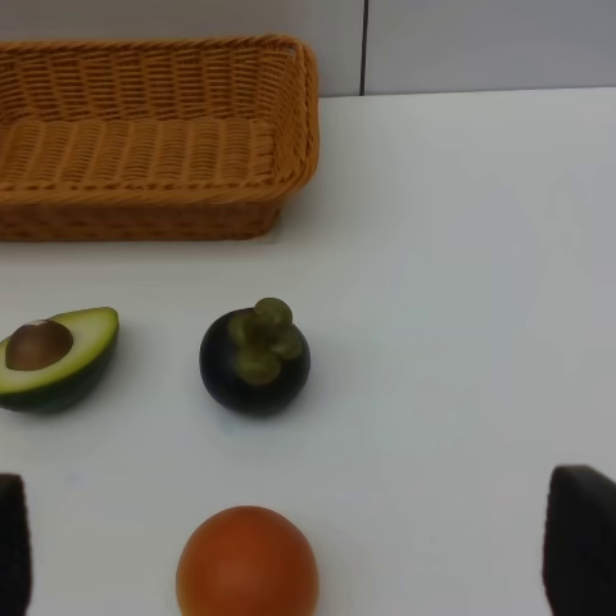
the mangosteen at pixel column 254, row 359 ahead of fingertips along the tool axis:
0.272 meters
